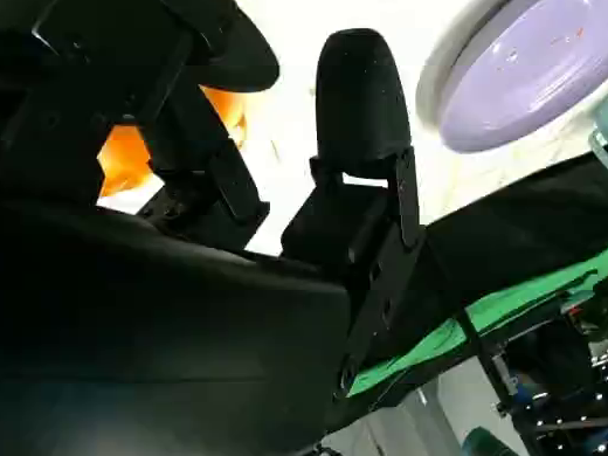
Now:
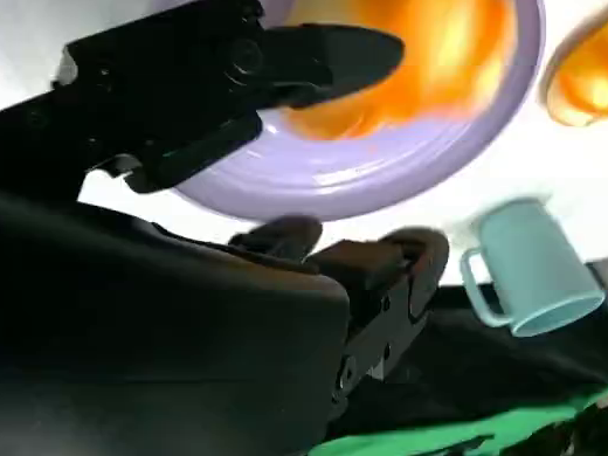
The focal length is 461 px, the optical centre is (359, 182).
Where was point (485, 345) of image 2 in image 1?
[579, 200]
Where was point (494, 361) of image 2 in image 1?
[590, 212]
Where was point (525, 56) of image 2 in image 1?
out of view
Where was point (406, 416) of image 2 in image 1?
[531, 268]
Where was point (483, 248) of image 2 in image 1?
[603, 128]
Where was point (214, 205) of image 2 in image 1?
[461, 147]
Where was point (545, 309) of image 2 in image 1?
out of view
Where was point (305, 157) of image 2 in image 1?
[505, 102]
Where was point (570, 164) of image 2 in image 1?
out of view
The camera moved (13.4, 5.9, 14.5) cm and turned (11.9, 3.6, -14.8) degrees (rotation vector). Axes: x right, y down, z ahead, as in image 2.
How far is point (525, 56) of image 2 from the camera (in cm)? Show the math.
Same point in image 1: out of view, so can't triangulate
Depth by eye ≈ 22.4 cm
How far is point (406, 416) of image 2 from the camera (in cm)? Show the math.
Same point in image 1: (531, 268)
Lens distortion: small
Corrected for the turn = (531, 268) rotated by (-11.9, -3.6, 14.8) degrees = (469, 410)
Shift in x = 469 − 406 = 63 px
Pixels from centre = 469 − 359 = 110 px
Depth = (focal length × move right − pixels from centre × move ahead) / shift = (461 × 13.4 − 110 × 14.5) / 63 = (6177.4 − 1595) / 63 = 4582.4 / 63 = 72.7 cm
